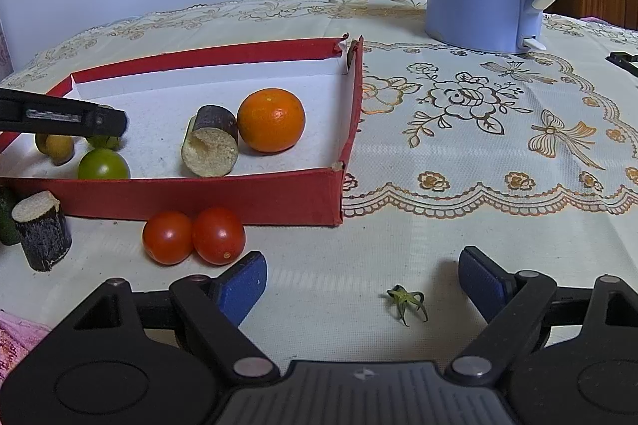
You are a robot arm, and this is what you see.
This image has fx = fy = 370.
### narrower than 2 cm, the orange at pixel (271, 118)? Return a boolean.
False

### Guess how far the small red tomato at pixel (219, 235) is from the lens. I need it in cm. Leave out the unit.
15.3

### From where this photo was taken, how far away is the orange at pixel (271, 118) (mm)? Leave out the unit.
214

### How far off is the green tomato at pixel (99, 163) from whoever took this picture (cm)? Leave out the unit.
17.7

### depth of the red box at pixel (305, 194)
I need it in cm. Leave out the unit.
16.8

